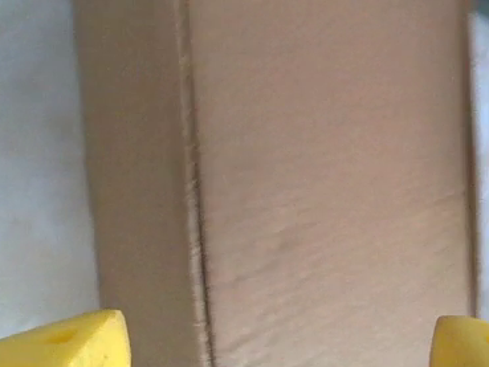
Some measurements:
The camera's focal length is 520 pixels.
Give the depth of the box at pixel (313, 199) relative to the camera. About 15.0cm
Sideways distance, fingertips to the box? Right: 0.9cm
